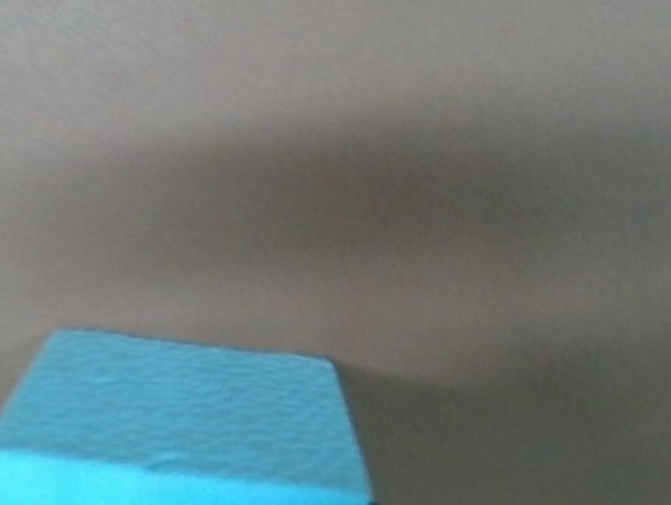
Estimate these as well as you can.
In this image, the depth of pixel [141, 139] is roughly 175 millimeters.
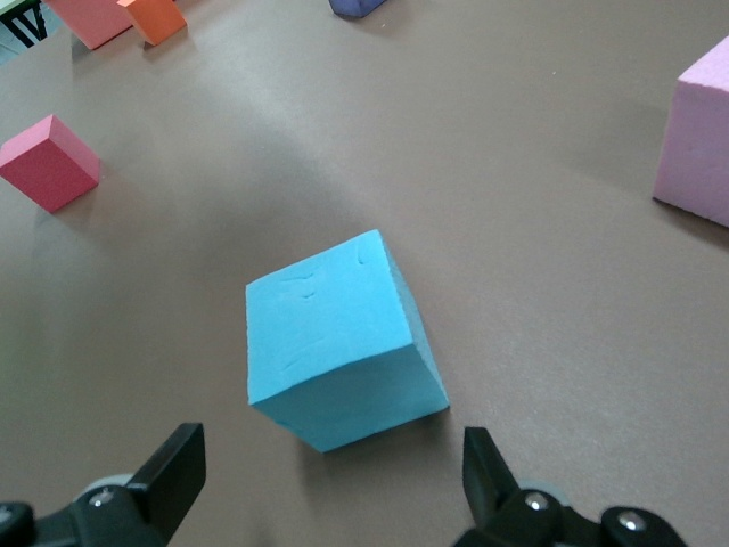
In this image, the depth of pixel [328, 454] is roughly 200 millimeters.
